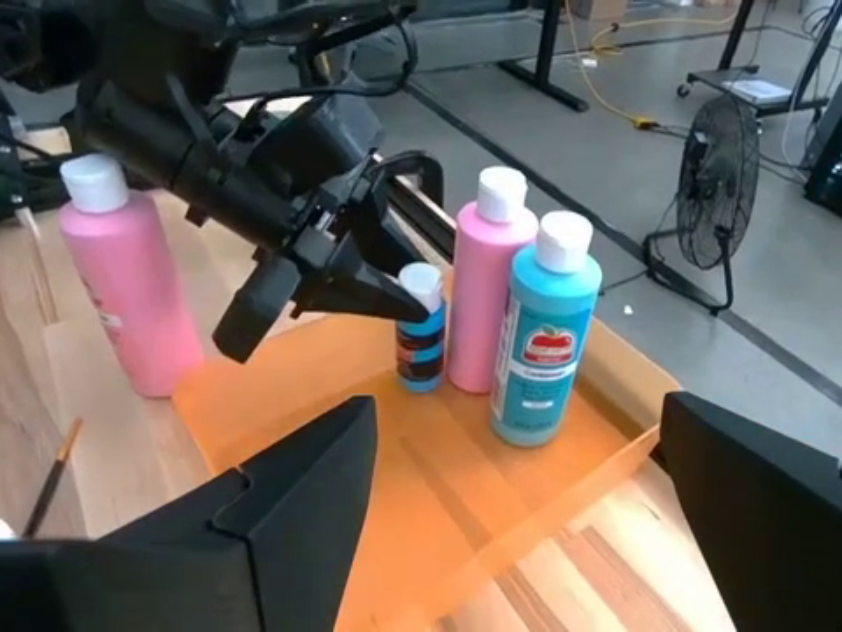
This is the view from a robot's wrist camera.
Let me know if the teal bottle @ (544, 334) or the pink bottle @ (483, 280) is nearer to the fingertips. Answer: the teal bottle
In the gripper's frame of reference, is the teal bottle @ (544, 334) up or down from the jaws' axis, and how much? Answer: 0.063 meters down
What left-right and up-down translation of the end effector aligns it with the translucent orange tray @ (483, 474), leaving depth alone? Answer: 0.006 meters to the left, 0.169 meters down
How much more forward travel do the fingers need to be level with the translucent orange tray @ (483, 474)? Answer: 0.212 meters
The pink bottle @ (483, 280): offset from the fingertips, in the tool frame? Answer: 0.007 meters to the left, 0.044 meters down, 0.233 meters forward
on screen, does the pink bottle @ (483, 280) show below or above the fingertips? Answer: above
